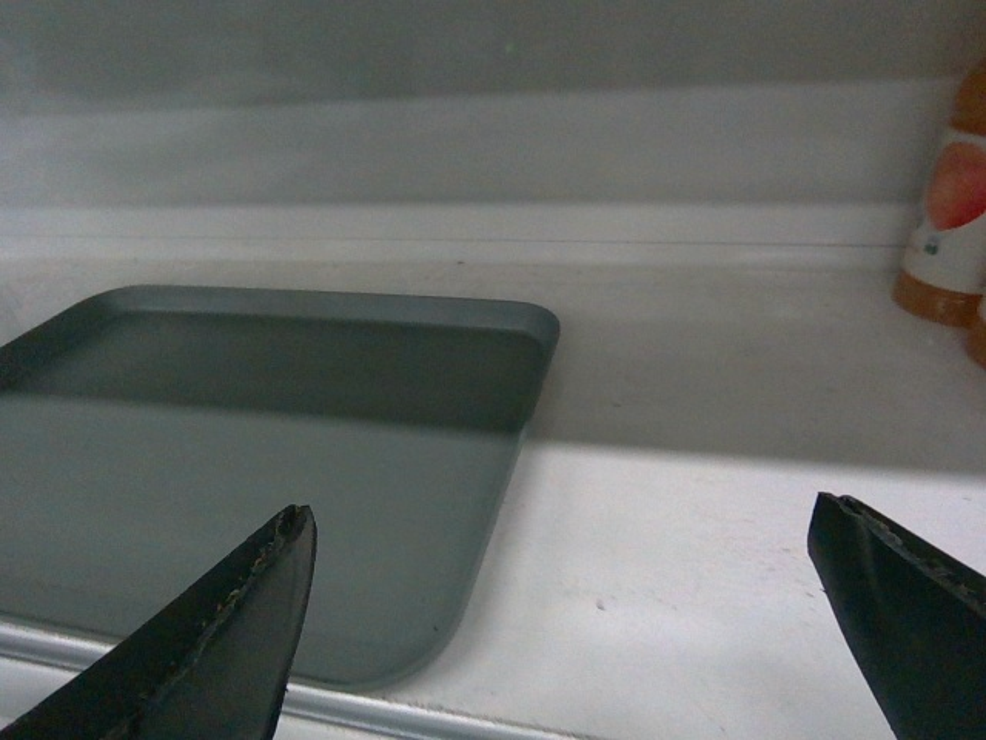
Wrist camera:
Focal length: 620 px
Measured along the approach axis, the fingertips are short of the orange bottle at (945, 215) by 27.2 cm.
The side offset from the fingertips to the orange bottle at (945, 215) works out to 23.6 cm right.
